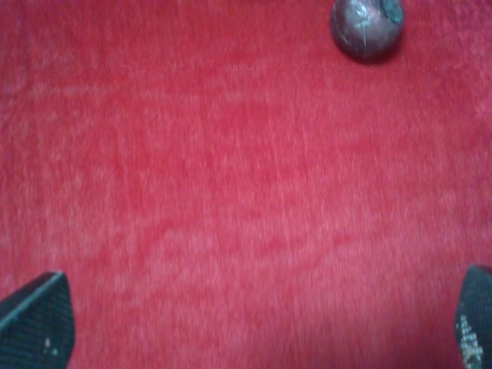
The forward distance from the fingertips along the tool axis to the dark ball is 0.291m.
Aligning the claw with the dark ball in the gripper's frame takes 0.091m right and 0.046m up.
